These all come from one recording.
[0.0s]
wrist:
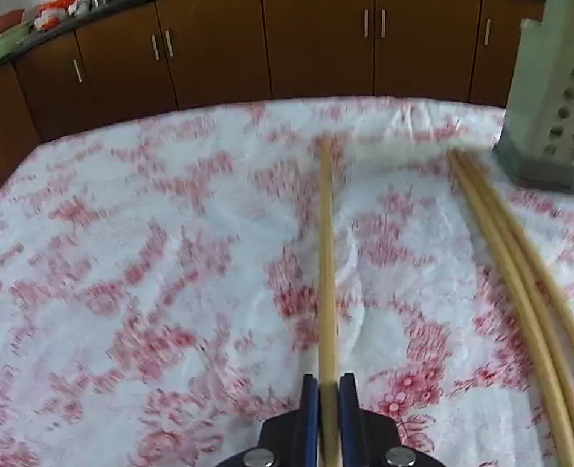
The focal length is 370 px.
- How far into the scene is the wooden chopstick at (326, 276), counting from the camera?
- around 0.16 metres
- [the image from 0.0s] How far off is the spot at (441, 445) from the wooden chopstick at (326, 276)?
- around 0.09 metres
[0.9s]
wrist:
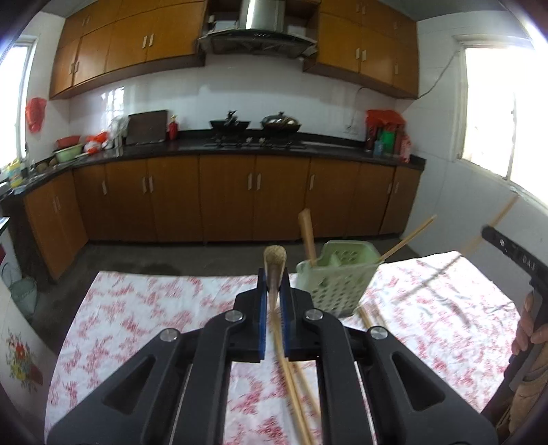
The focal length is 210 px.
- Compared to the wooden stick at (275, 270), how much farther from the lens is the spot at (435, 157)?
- around 1.30 metres
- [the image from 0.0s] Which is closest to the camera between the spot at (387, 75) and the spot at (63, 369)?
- the spot at (63, 369)
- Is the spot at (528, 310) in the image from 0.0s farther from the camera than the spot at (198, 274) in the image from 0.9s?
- no
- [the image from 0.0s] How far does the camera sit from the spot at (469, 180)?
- around 0.22 metres
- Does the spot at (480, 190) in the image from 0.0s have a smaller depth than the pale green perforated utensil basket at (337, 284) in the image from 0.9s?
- yes
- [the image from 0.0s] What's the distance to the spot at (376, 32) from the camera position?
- around 1.15 metres
